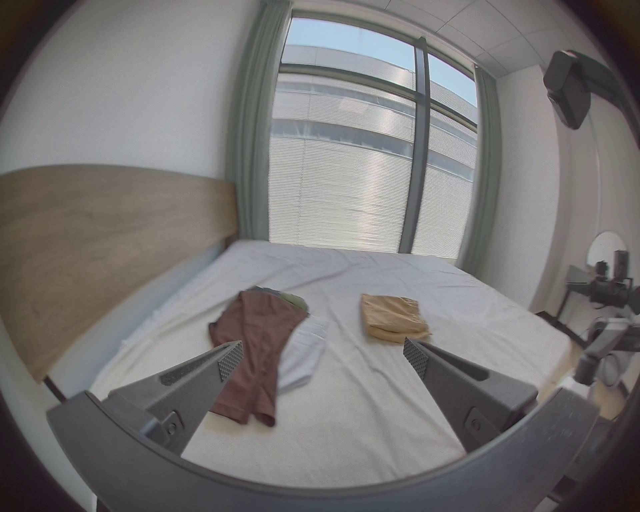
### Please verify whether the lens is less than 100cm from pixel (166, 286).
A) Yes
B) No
A)

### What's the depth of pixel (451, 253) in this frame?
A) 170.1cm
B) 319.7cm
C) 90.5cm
A)

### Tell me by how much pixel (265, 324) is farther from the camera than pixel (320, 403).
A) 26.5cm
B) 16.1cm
B)

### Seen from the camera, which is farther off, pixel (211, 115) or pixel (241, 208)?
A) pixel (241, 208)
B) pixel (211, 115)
A)

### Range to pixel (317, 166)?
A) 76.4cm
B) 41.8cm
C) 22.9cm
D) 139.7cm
D)

